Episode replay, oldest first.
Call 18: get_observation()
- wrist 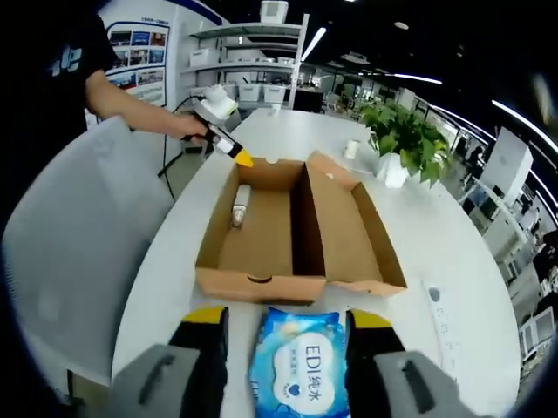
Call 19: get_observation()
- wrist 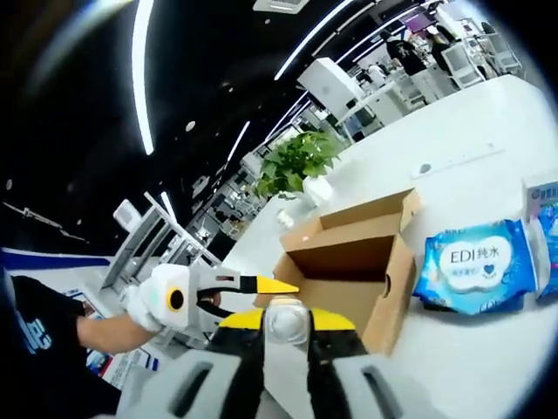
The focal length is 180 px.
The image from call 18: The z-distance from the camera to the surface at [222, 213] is 11.8 inches.
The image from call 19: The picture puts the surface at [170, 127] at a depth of 90.3 inches.
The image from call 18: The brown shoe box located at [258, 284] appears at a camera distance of 8.0 inches.
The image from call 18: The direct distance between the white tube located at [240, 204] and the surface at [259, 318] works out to 8.6 inches.
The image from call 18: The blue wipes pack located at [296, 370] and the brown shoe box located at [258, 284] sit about 4.6 inches from each other.
